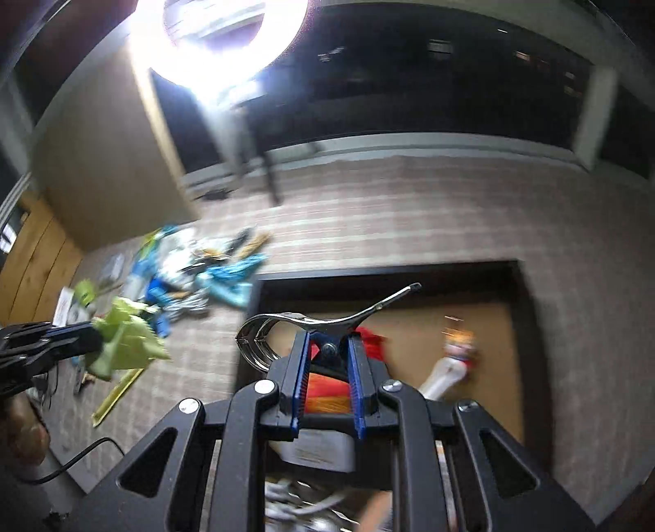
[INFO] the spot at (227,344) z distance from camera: 30.0 cm.
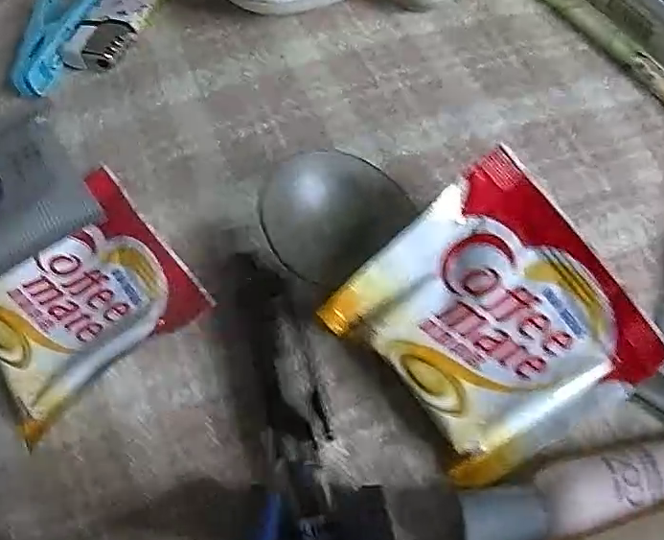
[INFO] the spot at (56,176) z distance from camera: 15.0 cm.
